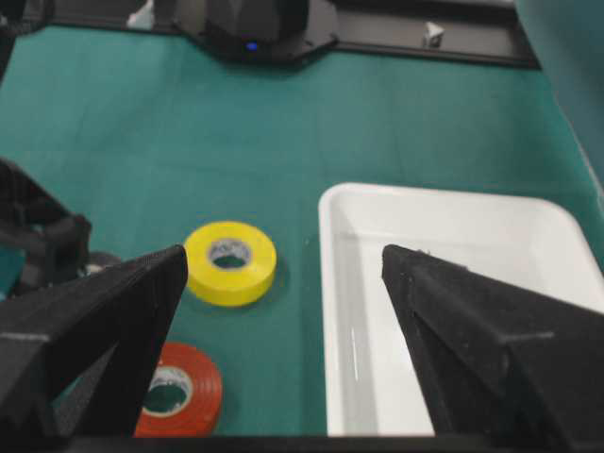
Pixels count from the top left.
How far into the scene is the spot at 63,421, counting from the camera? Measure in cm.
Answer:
11.6
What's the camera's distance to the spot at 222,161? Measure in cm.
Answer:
57.3
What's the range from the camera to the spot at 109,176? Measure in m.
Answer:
0.539
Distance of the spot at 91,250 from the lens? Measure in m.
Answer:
0.473
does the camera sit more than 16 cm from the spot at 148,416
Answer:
Yes
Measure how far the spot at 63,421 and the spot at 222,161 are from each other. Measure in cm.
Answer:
47.0
